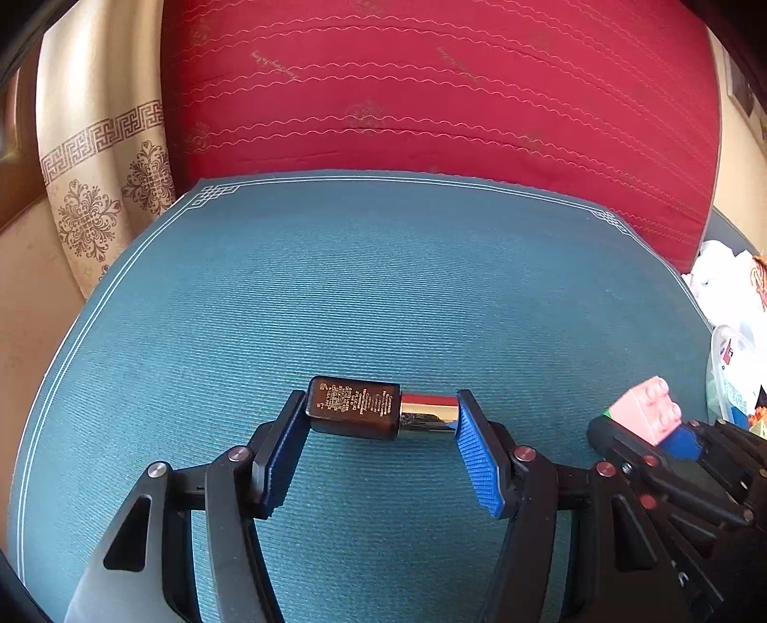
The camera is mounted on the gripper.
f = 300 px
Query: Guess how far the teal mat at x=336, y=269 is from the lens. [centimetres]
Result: The depth is 22.9cm.
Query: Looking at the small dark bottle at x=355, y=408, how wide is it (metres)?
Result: Looks like 0.022m.
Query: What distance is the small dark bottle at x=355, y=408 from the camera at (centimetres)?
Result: Maybe 10.4cm.
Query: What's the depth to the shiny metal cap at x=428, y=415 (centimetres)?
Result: Its depth is about 10.4cm.
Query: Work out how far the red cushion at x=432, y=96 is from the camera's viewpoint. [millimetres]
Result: Looks like 388mm.
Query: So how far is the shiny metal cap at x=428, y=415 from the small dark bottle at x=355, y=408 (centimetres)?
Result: Around 2.7cm, point to point.
